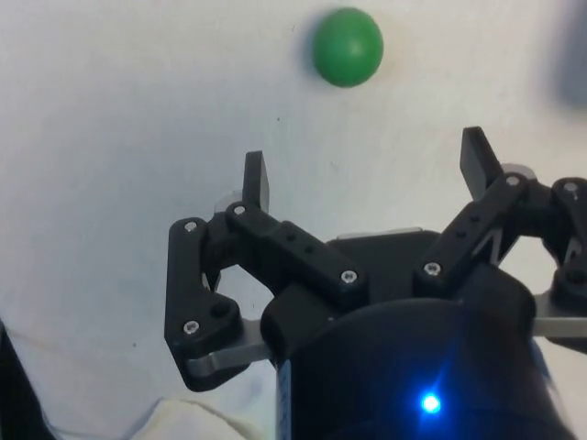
**Please identify which of the surface at (354, 63) and the surface at (32, 143) is nearest the camera.
Options: the surface at (354, 63) | the surface at (32, 143)**
the surface at (354, 63)

**Between the surface at (248, 307) and the green ball at pixel (347, 48), which is at greater depth?
Options: the surface at (248, 307) | the green ball at pixel (347, 48)**
the surface at (248, 307)

**Tell me how far into the scene the surface at (89, 377) sits, measured from the camera.
Options: 27.5 cm | 58.0 cm**
58.0 cm

**Check which of the surface at (14, 270) and the surface at (100, 72) is farther from the camera.
Options: the surface at (14, 270) | the surface at (100, 72)**
the surface at (14, 270)

**How far is the surface at (89, 377) to the surface at (248, 307)?
Options: 20.1 cm | 13.2 cm**
20.1 cm

**distance the surface at (354, 197) and the green ball at pixel (347, 48)
Options: 7.3 cm | 25.7 cm | 13.7 cm**
13.7 cm

